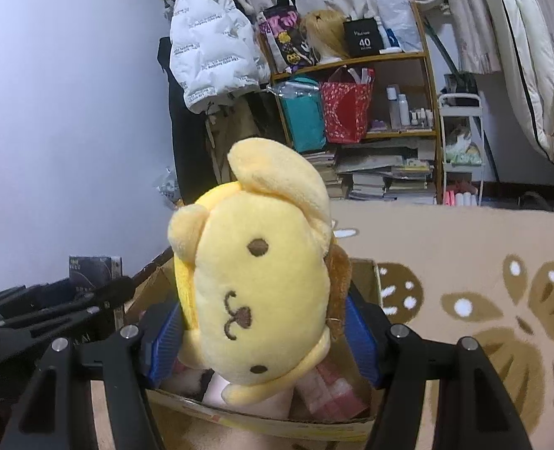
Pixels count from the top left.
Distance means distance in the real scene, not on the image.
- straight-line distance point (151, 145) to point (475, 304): 1358 millimeters
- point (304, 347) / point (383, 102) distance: 1210 millimeters
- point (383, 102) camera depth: 1021 millimeters
